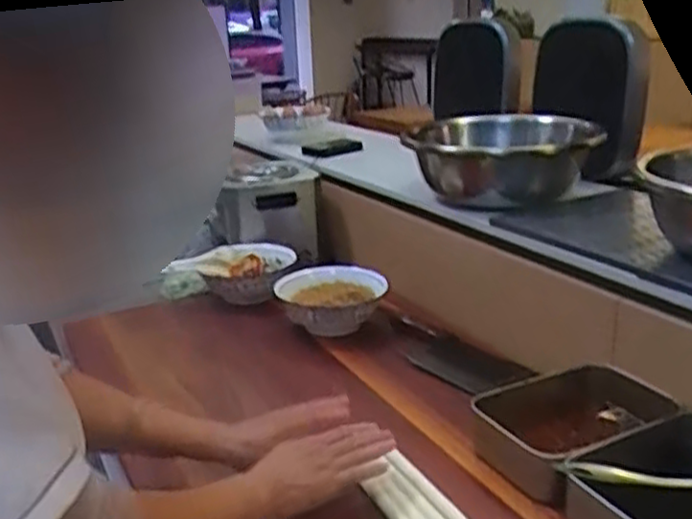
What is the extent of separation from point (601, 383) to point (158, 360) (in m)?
0.731

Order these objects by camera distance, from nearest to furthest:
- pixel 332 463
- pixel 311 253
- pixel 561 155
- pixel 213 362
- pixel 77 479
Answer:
pixel 77 479, pixel 332 463, pixel 561 155, pixel 213 362, pixel 311 253

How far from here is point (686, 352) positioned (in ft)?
4.963

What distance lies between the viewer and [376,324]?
1.228m

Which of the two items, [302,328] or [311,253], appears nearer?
[302,328]

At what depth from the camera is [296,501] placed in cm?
73.2

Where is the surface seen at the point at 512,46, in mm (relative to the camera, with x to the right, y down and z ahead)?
(337, -433, 1493)

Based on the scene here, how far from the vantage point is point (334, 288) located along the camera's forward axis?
125.7 centimetres

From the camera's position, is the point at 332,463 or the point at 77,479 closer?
the point at 77,479

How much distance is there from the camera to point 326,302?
1.213 m

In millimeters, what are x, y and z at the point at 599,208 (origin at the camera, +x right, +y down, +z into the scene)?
(408, -83, 1186)

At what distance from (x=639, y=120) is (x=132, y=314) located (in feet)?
3.029

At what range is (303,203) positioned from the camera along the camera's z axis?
4.927ft

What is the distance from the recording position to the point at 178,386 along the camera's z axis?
1.304 metres

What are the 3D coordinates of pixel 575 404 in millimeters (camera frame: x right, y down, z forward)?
(286, 181, 917)

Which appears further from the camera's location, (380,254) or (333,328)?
(380,254)

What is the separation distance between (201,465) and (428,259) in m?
0.979

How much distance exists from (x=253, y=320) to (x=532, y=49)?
0.789m

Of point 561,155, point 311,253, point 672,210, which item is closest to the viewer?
point 672,210

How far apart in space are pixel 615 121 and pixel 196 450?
2.898 ft

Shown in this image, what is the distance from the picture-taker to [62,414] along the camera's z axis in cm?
50.0

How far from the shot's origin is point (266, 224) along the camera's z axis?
1522 millimetres

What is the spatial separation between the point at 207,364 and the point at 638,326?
0.908 metres
